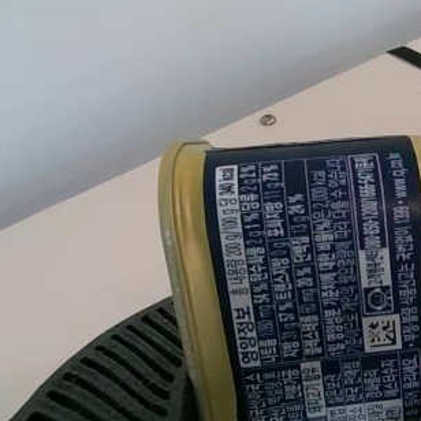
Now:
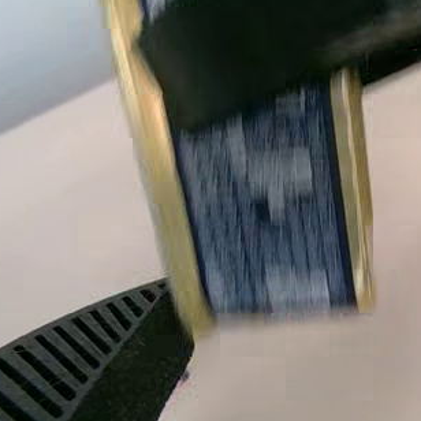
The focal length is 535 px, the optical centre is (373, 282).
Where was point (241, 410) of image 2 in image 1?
out of view
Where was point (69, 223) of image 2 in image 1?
[130, 291]
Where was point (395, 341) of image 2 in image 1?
out of view
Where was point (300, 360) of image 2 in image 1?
out of view
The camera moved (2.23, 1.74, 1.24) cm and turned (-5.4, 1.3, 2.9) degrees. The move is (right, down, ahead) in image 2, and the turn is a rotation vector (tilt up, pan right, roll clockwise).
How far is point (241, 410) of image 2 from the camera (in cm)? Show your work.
Same point in image 1: out of view, so can't triangulate
Depth by eye ≈ 25.6 cm
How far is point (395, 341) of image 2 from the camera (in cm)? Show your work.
Same point in image 1: out of view, so can't triangulate
Depth by eye ≈ 27.9 cm
